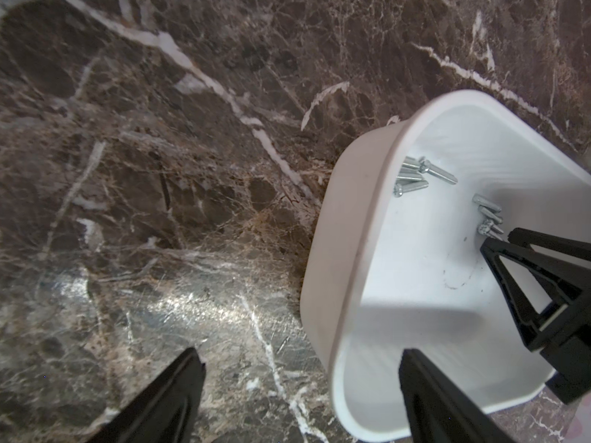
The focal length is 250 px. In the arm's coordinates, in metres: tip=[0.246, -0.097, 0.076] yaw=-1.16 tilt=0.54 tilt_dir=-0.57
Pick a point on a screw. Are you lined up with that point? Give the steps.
Screw: pixel (429, 168)
Spot straight below the gripper: (255, 290)
Gap right in the image ≈ 0.132 m
Gap up in the image ≈ 0.069 m
Image right, in the arm's axes = (cos(yaw), sin(yaw)) = (cos(-1.16), sin(-1.16)) = (0.399, -0.917)
Image up, in the arm's axes = (-sin(yaw), cos(yaw)) = (0.917, 0.399)
Move = gap right · image right + gap up · image up = 0.132 · (0.399, -0.917) + 0.069 · (0.917, 0.399) = (0.116, -0.094) m
Goal = tip + move = (0.246, -0.097) + (0.116, -0.094) = (0.362, -0.191) m
Distance to move = √(0.116² + (-0.094)²) = 0.149 m
Lined up (within 0.02 m)? 0.149 ≥ 0.02, so no
